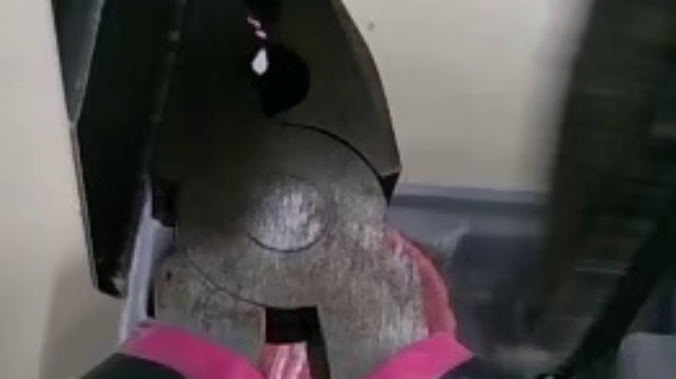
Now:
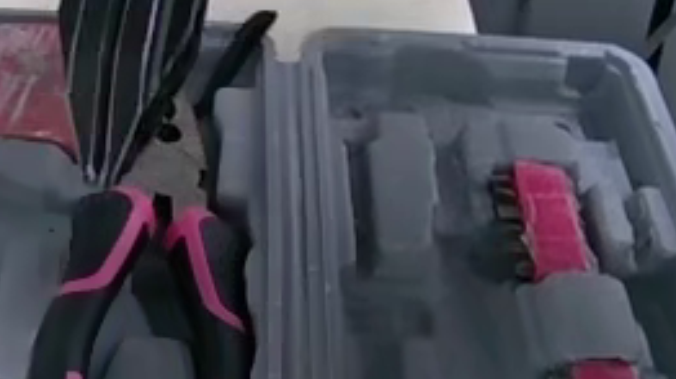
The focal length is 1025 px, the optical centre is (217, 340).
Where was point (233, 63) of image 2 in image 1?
[639, 283]
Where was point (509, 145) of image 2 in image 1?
out of view
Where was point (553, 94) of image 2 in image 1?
out of view
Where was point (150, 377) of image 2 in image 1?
out of view
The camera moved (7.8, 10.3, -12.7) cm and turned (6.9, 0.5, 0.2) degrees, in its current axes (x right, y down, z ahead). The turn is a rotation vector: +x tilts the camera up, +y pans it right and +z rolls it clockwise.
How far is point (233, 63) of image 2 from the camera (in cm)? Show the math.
Same point in image 1: (639, 283)
Lens distortion: small
With the camera's turn undone = (639, 283) rotated by (-6.9, -0.5, -0.2) degrees = (629, 405)
Shift in x = 629 - 233 = 396 px
Pixels from centre = 629 - 217 = 412 px
Depth = (focal length * move right - pixels from centre * move ahead) / shift = (1025 * 7.8 - 412 * (-12.7)) / 396 = (7995 - (-5232.4)) / 396 = 13227.4 / 396 = 33.4 cm
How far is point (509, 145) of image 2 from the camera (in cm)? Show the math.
Same point in image 1: out of view, so can't triangulate
Depth by eye: about 31.7 cm
